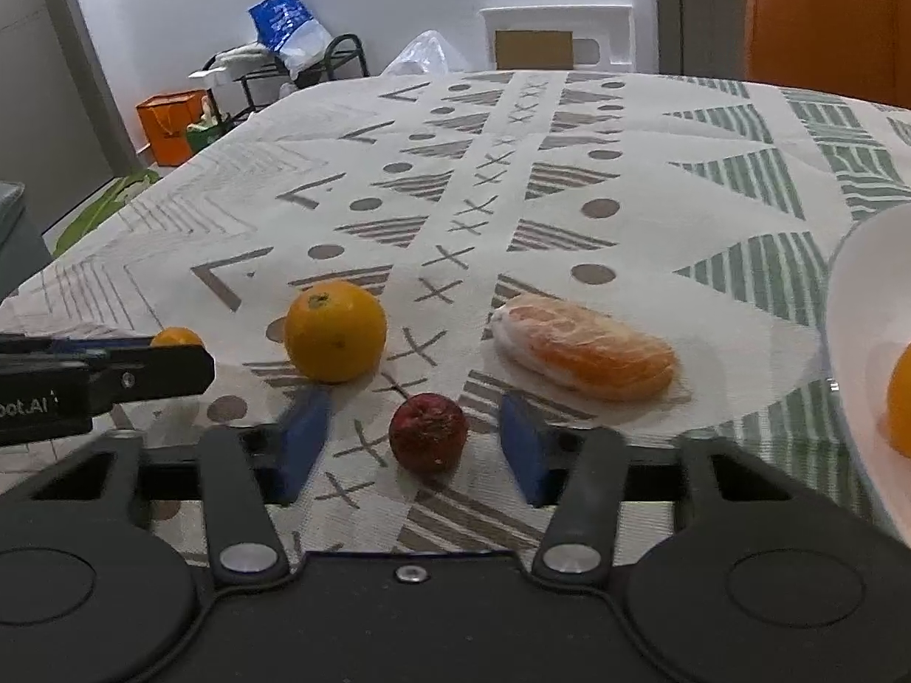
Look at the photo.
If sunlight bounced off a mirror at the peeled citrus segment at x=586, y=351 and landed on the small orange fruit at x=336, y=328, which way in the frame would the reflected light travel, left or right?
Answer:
Left.
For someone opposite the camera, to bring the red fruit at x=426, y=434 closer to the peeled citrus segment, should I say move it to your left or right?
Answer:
Left.
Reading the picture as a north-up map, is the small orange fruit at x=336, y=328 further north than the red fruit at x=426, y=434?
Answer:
Yes.
